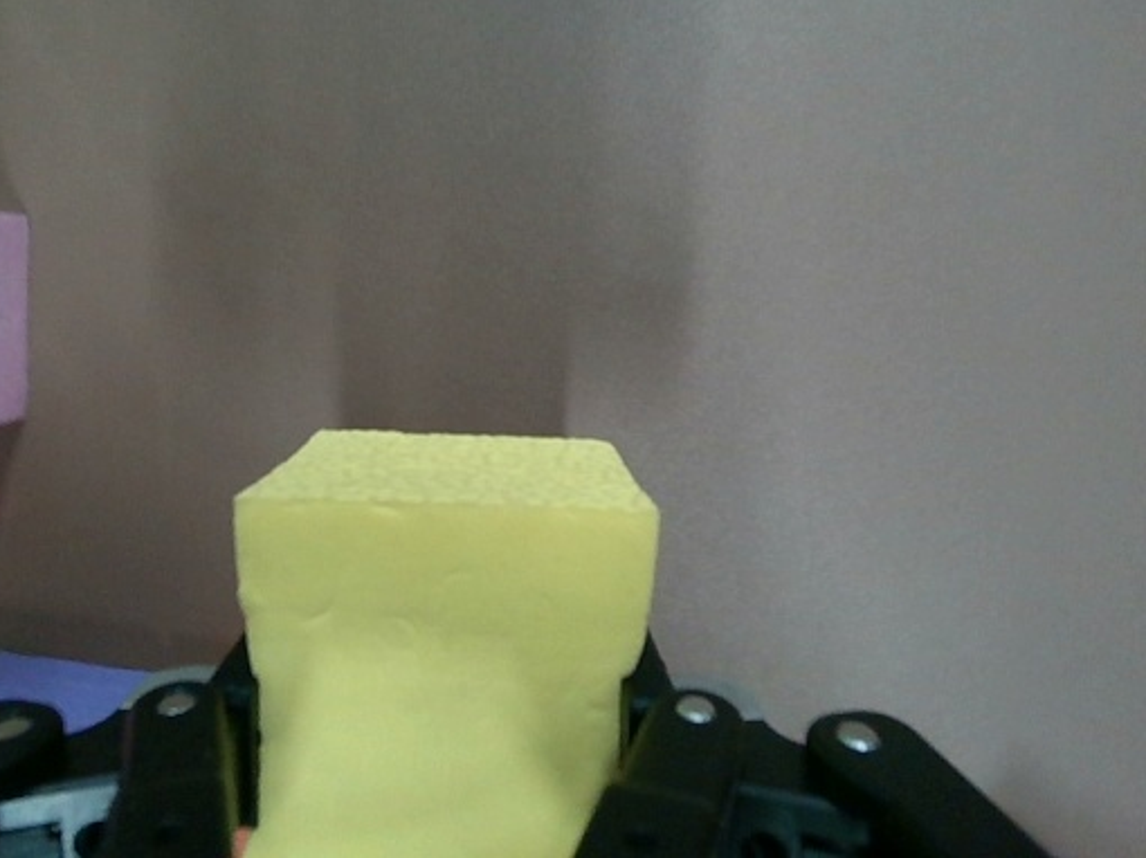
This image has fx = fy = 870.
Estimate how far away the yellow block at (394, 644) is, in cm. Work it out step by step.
Real span ≈ 5.6 cm
Edges: (250, 644), (641, 644)
Span in pixels = 641 - 250 = 391 px
Depth = focal length · real span / span in pixels = 870 · 5.6 / 391 = 12.5 cm
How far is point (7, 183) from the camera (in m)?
0.25
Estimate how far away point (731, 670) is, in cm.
24.3
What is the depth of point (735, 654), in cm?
24.3
